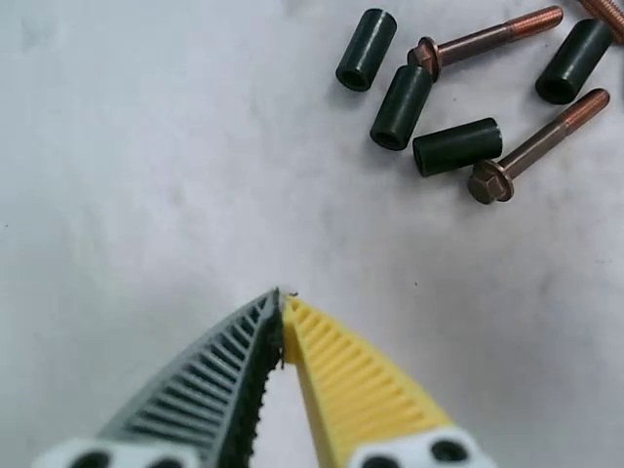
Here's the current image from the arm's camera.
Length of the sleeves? 35 mm.
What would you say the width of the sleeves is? 16 mm.
